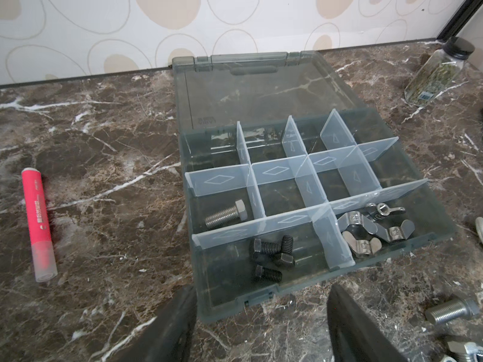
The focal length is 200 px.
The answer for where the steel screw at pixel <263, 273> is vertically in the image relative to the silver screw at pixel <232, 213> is down.
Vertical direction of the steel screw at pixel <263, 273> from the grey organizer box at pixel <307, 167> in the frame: down
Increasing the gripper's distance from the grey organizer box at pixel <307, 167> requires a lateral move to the left.
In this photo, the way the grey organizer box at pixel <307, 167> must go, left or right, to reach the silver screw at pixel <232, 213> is left.
